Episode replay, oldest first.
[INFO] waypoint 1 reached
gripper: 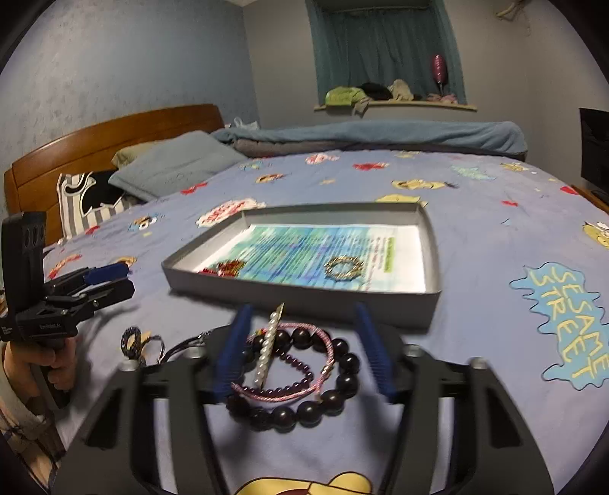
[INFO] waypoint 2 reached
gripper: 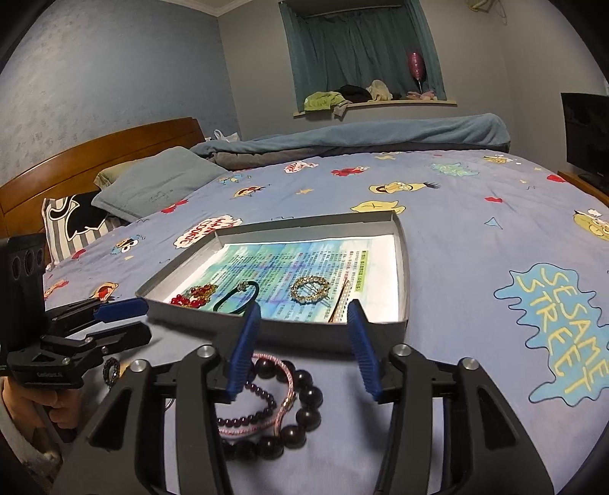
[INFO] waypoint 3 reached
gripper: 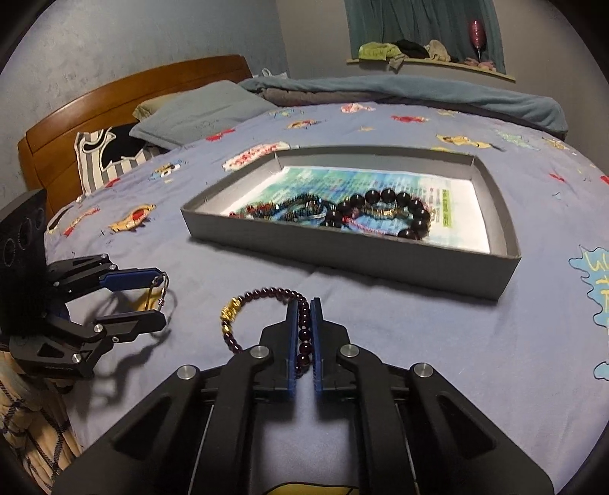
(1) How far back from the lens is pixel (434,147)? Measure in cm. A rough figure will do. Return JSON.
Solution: {"result_cm": 34}
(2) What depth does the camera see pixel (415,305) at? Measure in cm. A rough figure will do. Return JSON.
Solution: {"result_cm": 12}
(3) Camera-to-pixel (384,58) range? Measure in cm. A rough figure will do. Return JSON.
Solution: {"result_cm": 145}
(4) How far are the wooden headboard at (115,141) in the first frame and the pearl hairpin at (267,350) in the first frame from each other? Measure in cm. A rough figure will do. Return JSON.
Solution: {"result_cm": 148}
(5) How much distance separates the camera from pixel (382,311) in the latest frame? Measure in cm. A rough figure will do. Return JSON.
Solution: {"result_cm": 12}
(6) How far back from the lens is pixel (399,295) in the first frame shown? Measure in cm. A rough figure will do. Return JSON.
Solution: {"result_cm": 14}
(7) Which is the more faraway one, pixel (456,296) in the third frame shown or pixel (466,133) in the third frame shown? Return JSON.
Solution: {"result": "pixel (466,133) in the third frame shown"}
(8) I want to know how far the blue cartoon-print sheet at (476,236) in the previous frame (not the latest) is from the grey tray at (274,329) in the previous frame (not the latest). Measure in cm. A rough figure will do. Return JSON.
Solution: {"result_cm": 26}
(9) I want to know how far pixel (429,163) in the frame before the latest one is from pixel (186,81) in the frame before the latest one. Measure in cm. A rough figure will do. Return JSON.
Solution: {"result_cm": 207}
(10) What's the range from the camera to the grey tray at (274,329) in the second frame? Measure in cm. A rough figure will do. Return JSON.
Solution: {"result_cm": 16}
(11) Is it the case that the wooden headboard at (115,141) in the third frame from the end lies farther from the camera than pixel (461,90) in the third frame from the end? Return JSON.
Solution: {"result": false}
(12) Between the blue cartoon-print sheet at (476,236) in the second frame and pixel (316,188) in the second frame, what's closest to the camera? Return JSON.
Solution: {"result": "blue cartoon-print sheet at (476,236) in the second frame"}
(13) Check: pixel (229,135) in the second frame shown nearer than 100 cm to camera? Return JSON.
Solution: {"result": false}
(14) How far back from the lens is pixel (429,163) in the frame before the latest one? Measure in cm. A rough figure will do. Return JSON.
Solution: {"result_cm": 63}
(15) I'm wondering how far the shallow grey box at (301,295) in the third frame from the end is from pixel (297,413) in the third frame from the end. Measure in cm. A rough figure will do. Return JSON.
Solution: {"result_cm": 9}
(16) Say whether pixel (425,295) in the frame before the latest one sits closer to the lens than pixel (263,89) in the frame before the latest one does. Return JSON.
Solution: {"result": true}
